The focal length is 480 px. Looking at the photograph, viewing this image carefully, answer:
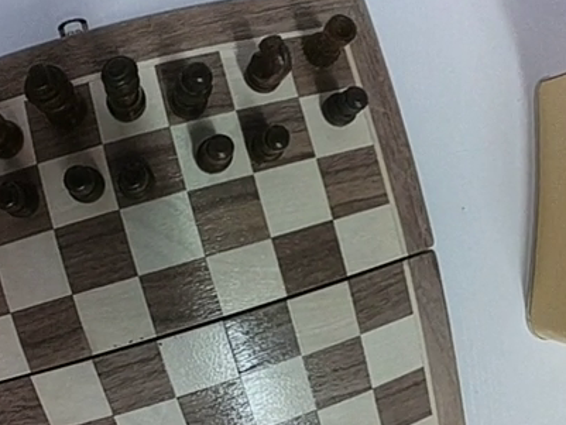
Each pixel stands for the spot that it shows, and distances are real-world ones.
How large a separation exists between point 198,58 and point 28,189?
3.76 inches

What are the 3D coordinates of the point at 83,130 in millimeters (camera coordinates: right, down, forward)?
(-87, -37, 197)

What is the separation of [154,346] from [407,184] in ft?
0.470

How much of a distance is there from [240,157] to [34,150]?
0.304 feet

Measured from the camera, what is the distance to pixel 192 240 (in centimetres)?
20.7

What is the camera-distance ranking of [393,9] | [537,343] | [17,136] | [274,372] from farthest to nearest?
[537,343] > [393,9] > [274,372] > [17,136]

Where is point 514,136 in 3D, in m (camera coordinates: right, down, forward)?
(0.150, -0.051, 0.286)

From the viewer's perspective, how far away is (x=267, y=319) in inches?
8.44

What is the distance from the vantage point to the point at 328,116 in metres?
0.222

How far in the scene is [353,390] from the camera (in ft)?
0.738

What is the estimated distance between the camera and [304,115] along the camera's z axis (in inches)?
8.76

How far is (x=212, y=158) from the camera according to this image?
201 millimetres

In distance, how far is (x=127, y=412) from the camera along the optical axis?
0.197 metres

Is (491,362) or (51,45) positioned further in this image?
(491,362)

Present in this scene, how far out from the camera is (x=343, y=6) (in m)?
0.231

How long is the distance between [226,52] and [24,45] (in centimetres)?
10.6

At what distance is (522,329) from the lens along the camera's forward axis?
285 mm

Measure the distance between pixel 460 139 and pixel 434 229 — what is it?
0.058 meters

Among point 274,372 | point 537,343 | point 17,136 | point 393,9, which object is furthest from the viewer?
point 537,343

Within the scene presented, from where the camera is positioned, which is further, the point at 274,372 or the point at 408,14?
the point at 408,14

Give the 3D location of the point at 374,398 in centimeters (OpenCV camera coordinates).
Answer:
(4.7, 9.4, 22.8)

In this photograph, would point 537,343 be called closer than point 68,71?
No
